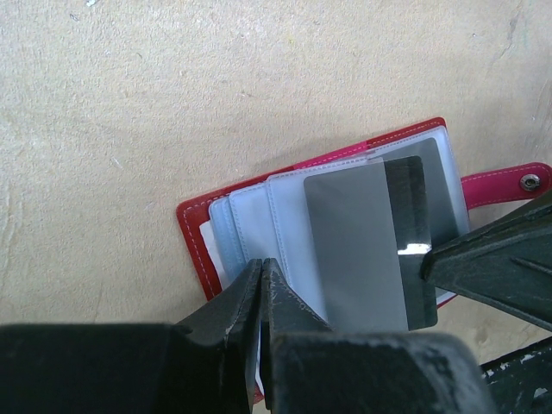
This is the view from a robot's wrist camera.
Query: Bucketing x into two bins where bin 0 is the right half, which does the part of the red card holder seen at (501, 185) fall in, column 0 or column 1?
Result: column 0
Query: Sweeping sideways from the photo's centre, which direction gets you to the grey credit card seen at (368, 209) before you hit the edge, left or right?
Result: right
